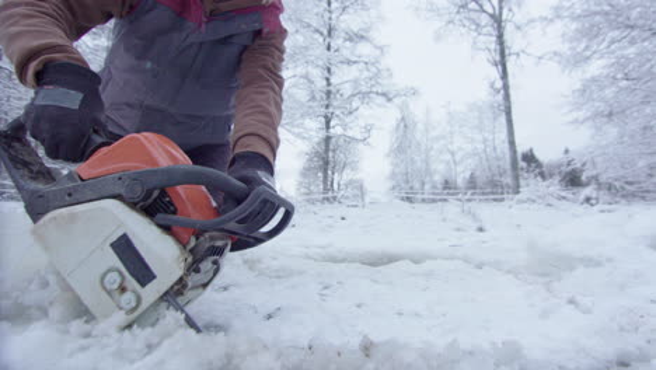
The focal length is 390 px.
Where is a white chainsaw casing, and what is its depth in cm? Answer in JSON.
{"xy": [111, 257], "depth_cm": 56.1}
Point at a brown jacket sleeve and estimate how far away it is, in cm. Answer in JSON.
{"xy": [260, 97], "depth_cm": 93.2}
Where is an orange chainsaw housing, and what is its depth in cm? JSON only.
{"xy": [153, 159], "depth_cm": 59.8}
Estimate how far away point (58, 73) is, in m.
0.609
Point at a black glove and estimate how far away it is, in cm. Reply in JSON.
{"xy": [65, 110], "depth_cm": 59.9}
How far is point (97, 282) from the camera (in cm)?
56.1
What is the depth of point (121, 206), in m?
0.568
